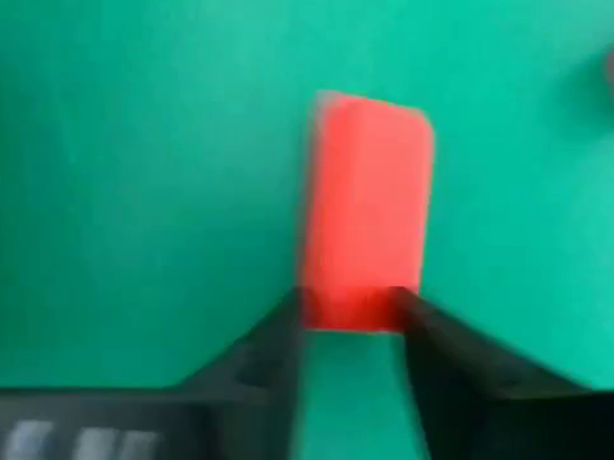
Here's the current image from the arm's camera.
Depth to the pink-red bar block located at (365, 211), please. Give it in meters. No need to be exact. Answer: From where the picture was taken, the pink-red bar block located at (365, 211) is about 0.11 meters away.
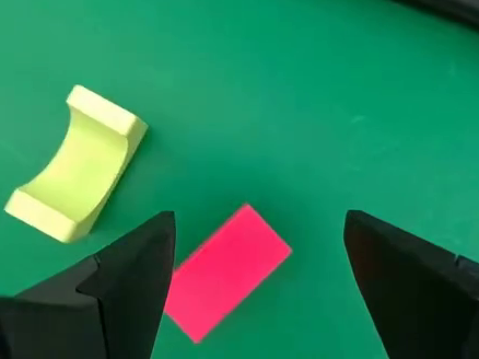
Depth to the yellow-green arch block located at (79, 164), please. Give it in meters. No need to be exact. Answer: From where the picture was taken, the yellow-green arch block located at (79, 164) is about 0.16 meters away.
